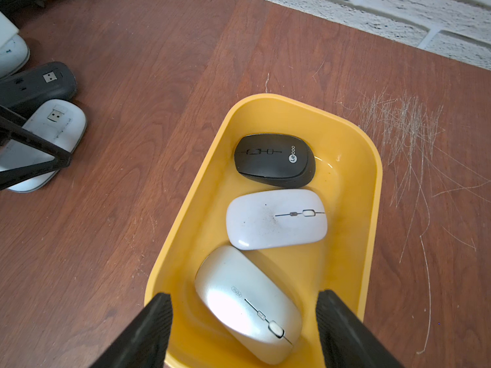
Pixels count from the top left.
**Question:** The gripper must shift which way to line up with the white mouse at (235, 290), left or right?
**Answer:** Left

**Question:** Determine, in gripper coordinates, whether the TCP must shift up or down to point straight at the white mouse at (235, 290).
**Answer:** Down

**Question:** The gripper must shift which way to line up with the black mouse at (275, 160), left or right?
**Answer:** Right

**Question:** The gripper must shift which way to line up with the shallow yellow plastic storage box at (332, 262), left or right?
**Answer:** Right

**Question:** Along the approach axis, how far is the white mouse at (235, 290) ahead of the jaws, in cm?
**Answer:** About 7.8 cm

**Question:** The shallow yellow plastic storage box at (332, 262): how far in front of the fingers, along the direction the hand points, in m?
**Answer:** About 0.111 m

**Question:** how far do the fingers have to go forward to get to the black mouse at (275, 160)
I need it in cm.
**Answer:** About 17.0 cm

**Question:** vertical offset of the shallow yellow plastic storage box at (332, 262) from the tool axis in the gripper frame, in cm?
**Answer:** 9.1 cm down

